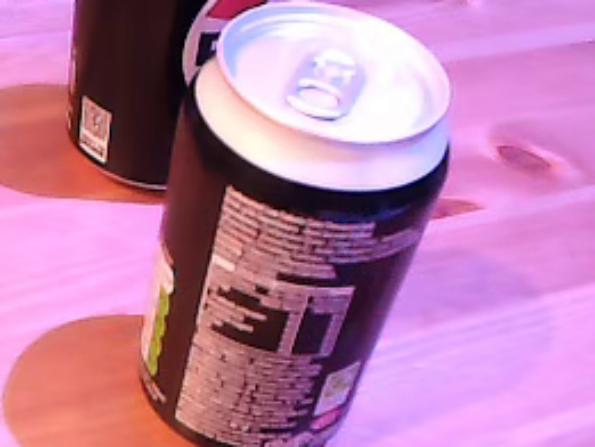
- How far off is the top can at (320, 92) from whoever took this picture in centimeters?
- 20.1 cm.
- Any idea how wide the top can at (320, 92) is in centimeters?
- 4.9 cm.
